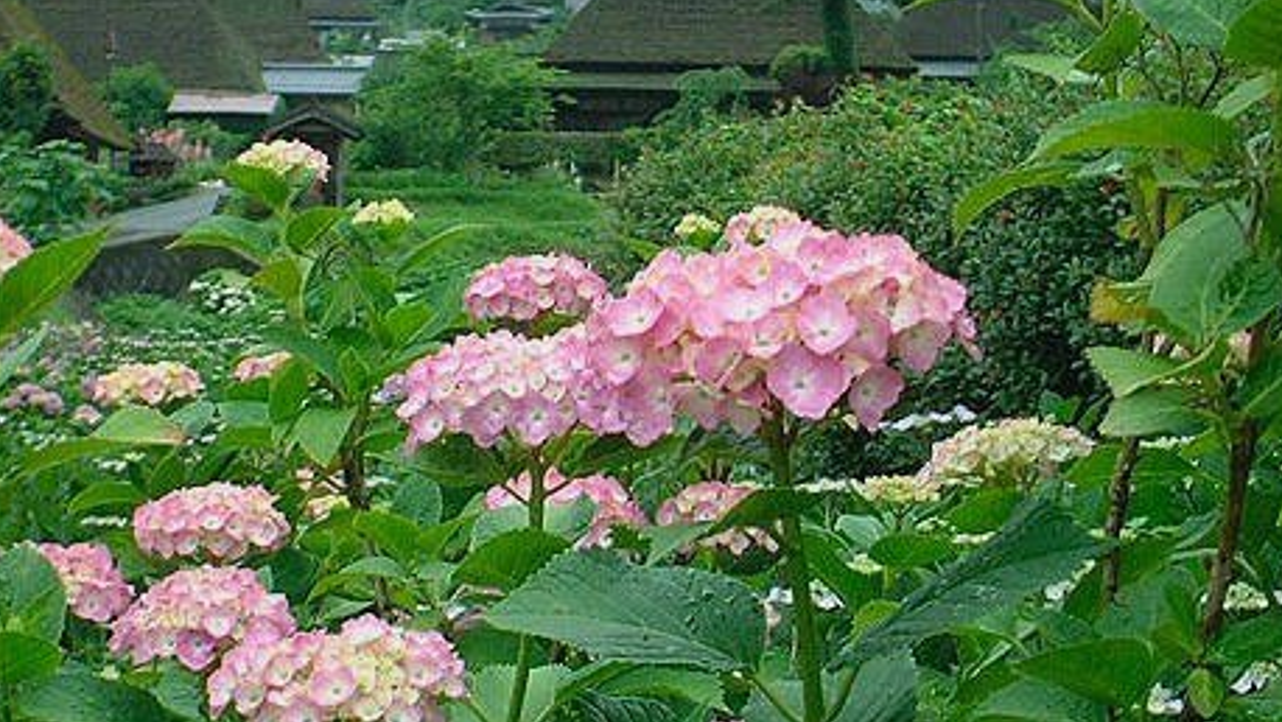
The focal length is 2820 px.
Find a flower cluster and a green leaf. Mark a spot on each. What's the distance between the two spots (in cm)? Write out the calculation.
Flower cluster: pixel (768, 331), depth: about 139.5 cm
Green leaf: pixel (639, 614), depth: about 139.8 cm
Difference across the image: about 15.4 cm
Depth difference = 139.8 - 139.5 = 0.3 cm
Total distance = sqrt(difference across the image^2 + depth difference^2) = sqrt(15.4^2 + 0.3^2) = 15.4 cm
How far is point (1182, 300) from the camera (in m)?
1.409
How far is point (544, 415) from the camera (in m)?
1.423
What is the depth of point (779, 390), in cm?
139.4
